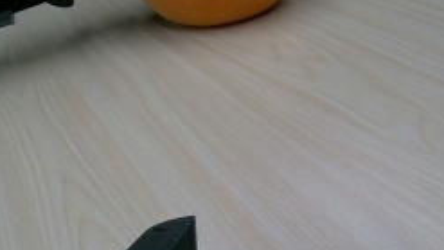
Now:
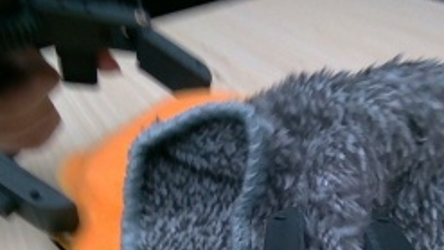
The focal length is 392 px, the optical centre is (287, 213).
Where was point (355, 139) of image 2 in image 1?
out of view
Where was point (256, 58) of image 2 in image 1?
out of view
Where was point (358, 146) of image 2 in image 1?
out of view
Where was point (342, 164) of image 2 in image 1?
out of view
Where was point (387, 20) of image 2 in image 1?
out of view
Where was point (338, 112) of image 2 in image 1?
out of view
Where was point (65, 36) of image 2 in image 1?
out of view
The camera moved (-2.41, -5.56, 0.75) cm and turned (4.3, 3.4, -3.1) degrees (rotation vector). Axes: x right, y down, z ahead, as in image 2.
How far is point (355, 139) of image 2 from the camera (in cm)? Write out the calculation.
Match in image 1: out of view, so can't triangulate
Depth ≈ 10.9 cm
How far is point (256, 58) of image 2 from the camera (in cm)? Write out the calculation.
Match in image 1: out of view, so can't triangulate
Depth ≈ 42.8 cm
